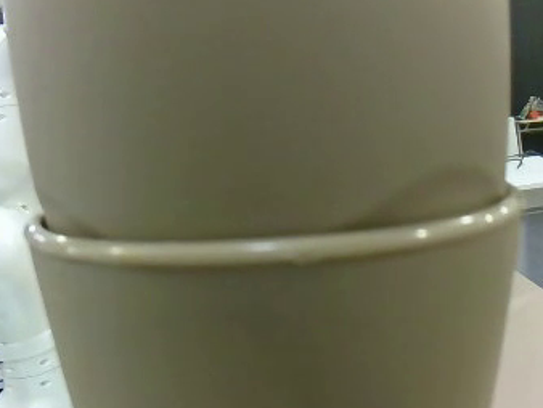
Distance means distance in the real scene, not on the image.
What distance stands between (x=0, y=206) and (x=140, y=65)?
2.432 feet

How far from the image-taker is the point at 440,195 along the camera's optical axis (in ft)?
0.203

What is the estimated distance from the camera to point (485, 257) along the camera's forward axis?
6.6 centimetres

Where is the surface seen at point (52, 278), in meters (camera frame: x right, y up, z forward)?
(-0.028, -0.009, 0.068)

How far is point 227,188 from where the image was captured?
0.191ft

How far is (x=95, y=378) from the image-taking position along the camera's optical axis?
0.226 feet

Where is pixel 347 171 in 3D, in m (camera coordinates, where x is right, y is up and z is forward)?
(0.008, 0.003, 0.058)

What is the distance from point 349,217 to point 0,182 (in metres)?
0.733

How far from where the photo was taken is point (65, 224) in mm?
66

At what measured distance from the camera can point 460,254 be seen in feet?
0.207

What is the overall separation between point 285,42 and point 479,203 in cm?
3.0

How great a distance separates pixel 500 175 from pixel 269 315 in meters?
0.034

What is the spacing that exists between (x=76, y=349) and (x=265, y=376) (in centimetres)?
2.6

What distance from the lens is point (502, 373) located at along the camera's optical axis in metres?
0.581

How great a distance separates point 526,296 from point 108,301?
0.829 m

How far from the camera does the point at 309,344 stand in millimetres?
60

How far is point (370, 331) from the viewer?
2.40 inches

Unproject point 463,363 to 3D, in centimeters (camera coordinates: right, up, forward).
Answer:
(2.5, -2.0, 6.8)
